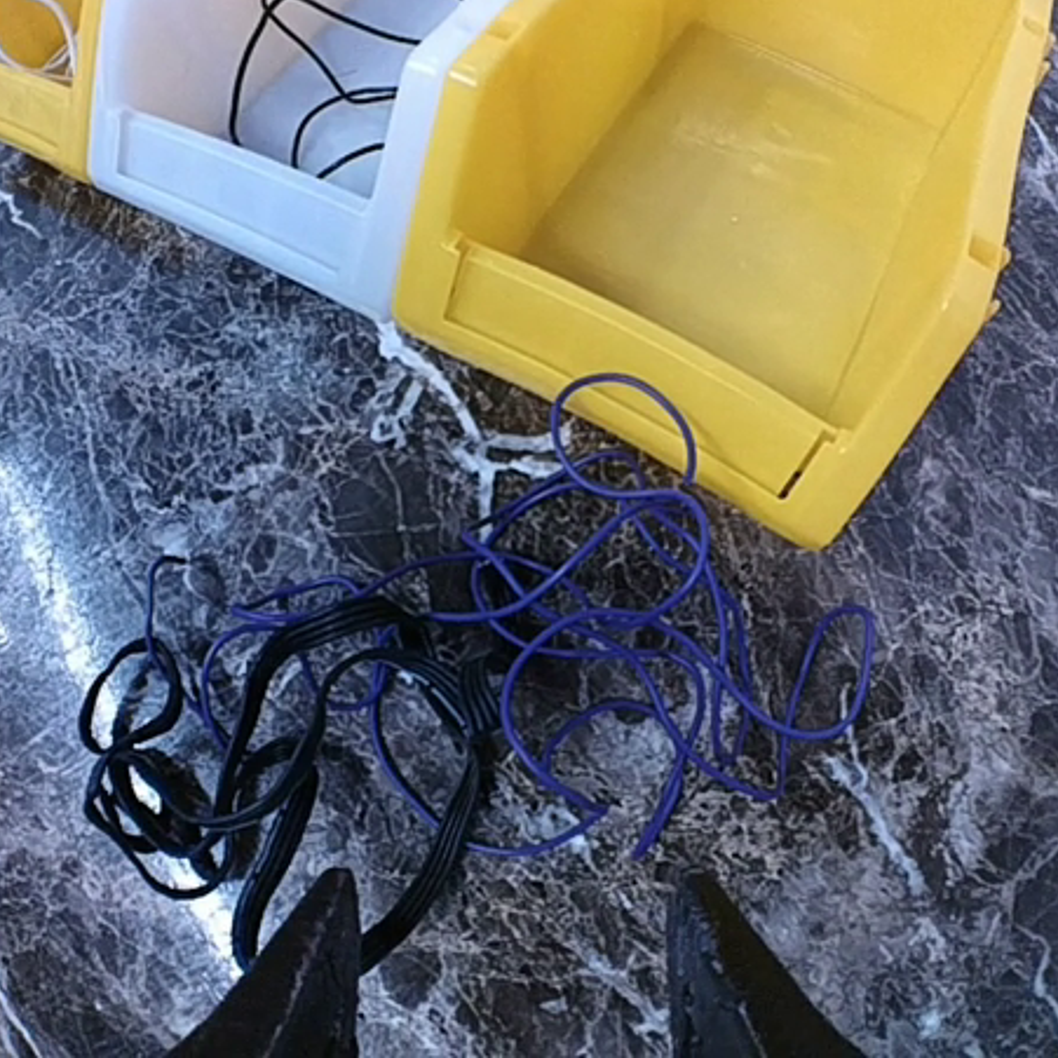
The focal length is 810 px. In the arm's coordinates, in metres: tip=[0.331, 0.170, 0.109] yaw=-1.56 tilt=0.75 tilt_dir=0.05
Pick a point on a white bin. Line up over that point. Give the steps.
White bin: at (181, 15)
Going straight down, the gripper lands at: (529, 825)
Offset right in the image ≈ -0.103 m
Offset up in the image ≈ 0.223 m
Image right, in the arm's axes = (cos(yaw), sin(yaw)) = (cos(-1.56), sin(-1.56)) = (0.011, -1.000)
Image up, in the arm's axes = (-sin(yaw), cos(yaw)) = (1.000, 0.011)
Move = offset right · image right + offset up · image up = -0.103 · (0.011, -1.000) + 0.223 · (1.000, 0.011) = (0.222, 0.105) m
New position = tip + move = (0.331, 0.170) + (0.222, 0.105) = (0.553, 0.275) m
Distance to move = √(0.222² + 0.105²) = 0.246 m
Lined up already (within 0.02 m)? 0.246 ≥ 0.02, so no
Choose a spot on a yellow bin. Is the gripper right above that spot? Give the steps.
Yellow bin: at (723, 160)
Going straight down, the gripper lands at: (529, 825)
Offset right in the image ≈ 0.064 m
Offset up in the image ≈ 0.193 m
Image right, in the arm's axes = (cos(yaw), sin(yaw)) = (cos(-1.56), sin(-1.56)) = (0.011, -1.000)
Image up, in the arm's axes = (-sin(yaw), cos(yaw)) = (1.000, 0.011)
Move = offset right · image right + offset up · image up = 0.064 · (0.011, -1.000) + 0.193 · (1.000, 0.011) = (0.194, -0.062) m
New position = tip + move = (0.331, 0.170) + (0.194, -0.062) = (0.525, 0.108) m
Distance to move = √(0.194² + (-0.062)²) = 0.204 m
Lined up (within 0.02 m)? 0.204 ≥ 0.02, so no
